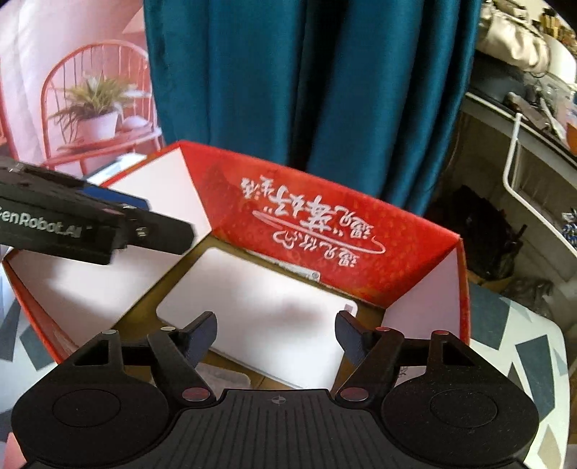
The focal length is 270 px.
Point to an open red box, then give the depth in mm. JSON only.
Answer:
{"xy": [325, 231], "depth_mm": 246}

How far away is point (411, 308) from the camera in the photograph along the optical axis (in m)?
0.212

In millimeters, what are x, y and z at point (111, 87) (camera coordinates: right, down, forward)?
(-500, -500, 593)

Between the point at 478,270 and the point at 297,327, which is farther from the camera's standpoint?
the point at 478,270

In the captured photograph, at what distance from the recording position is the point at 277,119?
339mm

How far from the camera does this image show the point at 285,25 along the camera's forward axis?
23.3cm

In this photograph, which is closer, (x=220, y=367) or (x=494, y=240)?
(x=220, y=367)

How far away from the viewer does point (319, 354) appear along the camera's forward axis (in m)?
0.225

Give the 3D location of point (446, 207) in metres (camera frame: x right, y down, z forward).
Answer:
(0.464, -0.121, 0.621)

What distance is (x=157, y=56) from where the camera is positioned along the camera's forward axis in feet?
0.999

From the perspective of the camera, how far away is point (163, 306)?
24.5 centimetres

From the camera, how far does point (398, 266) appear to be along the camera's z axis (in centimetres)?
22.8

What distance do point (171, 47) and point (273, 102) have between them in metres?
0.187

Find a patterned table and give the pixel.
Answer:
(523, 346)

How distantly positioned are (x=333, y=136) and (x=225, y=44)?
0.634ft

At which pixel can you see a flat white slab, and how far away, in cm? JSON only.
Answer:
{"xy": [260, 318], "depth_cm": 24.6}

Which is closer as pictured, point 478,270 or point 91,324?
point 91,324

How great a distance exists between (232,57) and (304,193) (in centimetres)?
22.2

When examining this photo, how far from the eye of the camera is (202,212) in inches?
12.07

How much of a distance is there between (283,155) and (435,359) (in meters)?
0.368
